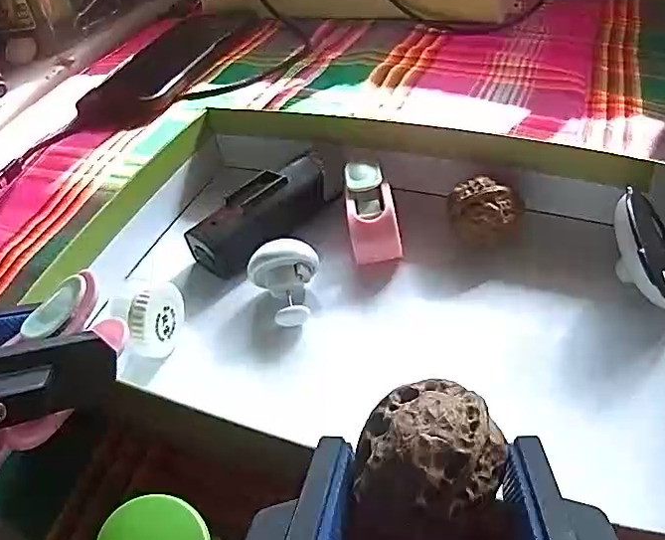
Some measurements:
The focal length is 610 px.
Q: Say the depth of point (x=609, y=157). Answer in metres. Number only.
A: 0.213
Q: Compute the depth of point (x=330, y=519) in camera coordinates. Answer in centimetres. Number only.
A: 9.3
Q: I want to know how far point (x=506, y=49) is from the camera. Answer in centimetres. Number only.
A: 37.2
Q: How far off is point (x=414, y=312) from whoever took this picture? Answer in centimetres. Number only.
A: 21.7
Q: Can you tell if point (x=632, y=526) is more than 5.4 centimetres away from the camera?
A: Yep
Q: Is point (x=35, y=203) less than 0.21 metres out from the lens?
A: Nope
